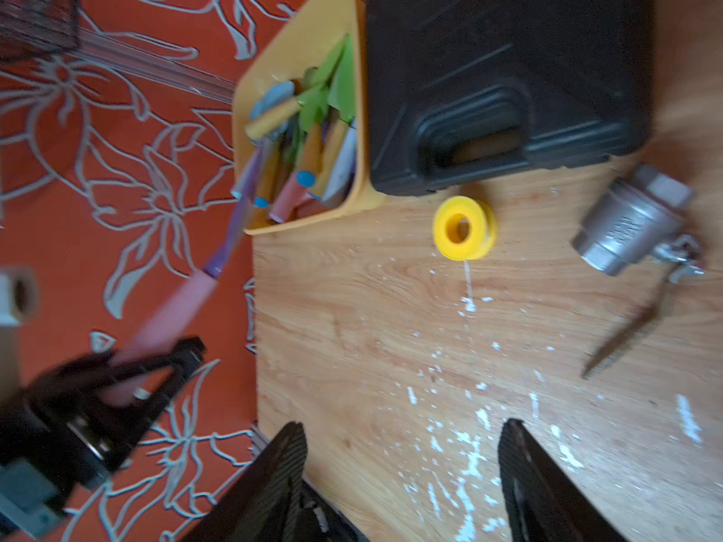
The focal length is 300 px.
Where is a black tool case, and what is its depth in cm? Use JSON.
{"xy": [507, 85], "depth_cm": 21.4}
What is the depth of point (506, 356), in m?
0.291
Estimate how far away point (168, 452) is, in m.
0.632
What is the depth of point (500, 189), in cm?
28.9
